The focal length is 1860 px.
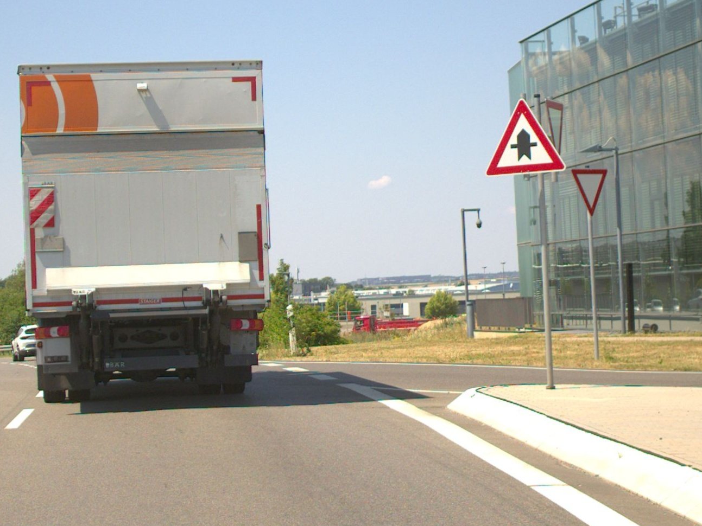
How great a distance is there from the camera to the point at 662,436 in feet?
45.1

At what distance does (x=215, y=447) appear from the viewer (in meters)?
15.3

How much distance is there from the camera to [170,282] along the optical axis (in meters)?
18.8

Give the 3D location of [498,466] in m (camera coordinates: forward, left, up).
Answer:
(13.26, -1.05, -1.44)

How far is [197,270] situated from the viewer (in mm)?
18858

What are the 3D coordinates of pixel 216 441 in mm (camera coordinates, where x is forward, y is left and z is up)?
(15911, 1150, -1520)

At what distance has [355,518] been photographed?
34.8 ft

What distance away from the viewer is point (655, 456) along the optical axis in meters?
12.2

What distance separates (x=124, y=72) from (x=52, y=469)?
5.87 metres

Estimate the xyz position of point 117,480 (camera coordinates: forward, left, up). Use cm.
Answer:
(1314, 165, -153)

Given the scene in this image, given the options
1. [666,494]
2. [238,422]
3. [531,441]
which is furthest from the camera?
[238,422]

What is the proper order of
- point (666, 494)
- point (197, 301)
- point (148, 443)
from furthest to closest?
point (197, 301) > point (148, 443) > point (666, 494)

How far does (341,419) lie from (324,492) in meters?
5.93

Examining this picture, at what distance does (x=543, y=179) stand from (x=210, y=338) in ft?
12.8

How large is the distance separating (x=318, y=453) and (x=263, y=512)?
3.57 meters

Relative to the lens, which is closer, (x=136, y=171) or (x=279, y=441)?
(x=279, y=441)

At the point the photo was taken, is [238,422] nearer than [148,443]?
No

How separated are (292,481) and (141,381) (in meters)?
9.36

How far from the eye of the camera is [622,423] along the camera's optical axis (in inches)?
585

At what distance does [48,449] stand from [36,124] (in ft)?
13.1

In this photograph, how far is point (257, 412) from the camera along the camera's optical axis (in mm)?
19098

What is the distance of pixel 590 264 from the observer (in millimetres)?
58074

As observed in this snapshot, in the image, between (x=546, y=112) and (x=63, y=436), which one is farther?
(x=546, y=112)
